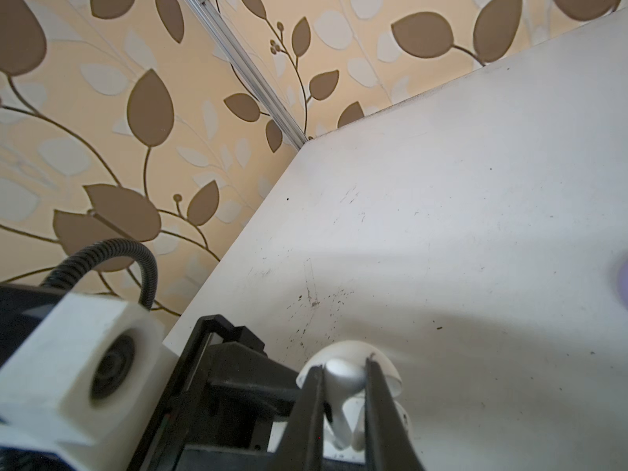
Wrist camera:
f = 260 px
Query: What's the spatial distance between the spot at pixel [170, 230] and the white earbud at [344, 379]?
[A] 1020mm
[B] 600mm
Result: [B]
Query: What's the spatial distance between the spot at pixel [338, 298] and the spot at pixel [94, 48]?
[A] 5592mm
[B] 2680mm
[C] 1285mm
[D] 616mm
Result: [D]
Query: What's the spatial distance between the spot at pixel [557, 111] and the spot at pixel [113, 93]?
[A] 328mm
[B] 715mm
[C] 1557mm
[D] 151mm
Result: [B]
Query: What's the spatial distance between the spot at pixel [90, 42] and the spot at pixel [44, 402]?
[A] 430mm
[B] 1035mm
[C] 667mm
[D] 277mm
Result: [C]
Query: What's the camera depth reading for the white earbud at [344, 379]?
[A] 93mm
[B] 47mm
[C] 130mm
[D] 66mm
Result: [A]
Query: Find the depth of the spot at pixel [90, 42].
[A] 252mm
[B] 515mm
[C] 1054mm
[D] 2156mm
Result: [B]
